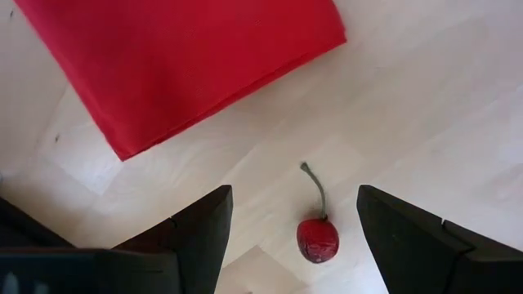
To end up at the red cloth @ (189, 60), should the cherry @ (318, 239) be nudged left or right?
left
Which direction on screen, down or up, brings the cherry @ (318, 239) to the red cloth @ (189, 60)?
up
